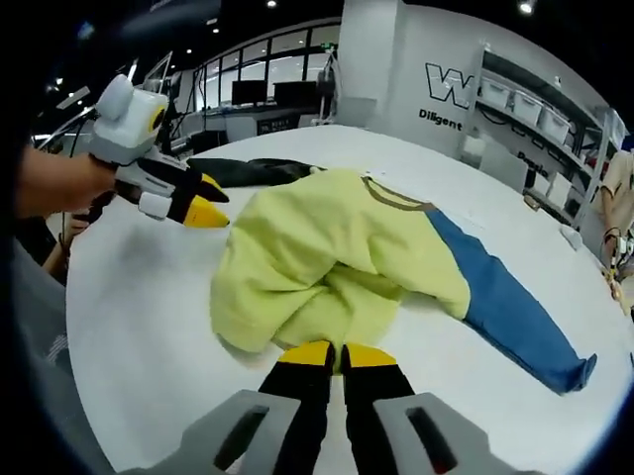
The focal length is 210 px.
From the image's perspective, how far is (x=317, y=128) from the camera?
634 mm

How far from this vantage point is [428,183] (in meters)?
0.332

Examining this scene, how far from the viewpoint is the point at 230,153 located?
0.411 meters

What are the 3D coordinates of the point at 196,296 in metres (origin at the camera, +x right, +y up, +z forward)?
(-0.106, -0.039, 0.141)

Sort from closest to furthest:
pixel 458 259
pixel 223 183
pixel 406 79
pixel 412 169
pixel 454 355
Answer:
1. pixel 454 355
2. pixel 458 259
3. pixel 223 183
4. pixel 412 169
5. pixel 406 79

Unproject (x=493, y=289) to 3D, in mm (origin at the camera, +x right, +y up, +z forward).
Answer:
(162, -40, 156)

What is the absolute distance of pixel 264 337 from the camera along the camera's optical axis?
0.383ft

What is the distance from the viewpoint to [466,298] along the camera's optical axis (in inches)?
5.64

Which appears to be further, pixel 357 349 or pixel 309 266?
pixel 309 266

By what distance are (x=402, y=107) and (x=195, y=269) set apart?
2369 millimetres

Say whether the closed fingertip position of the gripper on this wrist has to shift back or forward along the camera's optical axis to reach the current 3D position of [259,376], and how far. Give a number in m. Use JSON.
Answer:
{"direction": "back", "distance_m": 0.023}

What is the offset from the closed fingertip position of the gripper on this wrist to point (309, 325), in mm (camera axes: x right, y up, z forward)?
(-24, 6, 1)

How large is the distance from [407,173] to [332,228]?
0.944ft

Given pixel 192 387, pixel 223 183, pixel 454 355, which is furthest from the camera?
pixel 223 183

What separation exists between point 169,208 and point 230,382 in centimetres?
13.7

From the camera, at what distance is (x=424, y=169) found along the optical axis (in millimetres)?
385

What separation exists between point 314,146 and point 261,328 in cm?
43.0

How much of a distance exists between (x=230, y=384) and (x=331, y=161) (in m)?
0.369

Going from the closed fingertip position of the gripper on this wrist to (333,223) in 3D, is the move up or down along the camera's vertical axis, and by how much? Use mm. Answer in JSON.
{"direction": "up", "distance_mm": 72}

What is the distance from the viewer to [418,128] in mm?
1827

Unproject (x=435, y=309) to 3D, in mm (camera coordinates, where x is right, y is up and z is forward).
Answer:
(85, -49, 146)

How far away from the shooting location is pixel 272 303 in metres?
0.129

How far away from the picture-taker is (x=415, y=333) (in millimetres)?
131

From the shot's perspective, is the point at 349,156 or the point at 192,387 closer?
the point at 192,387

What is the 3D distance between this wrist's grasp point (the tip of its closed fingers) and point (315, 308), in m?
0.027

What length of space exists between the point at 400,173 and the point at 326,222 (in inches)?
10.80
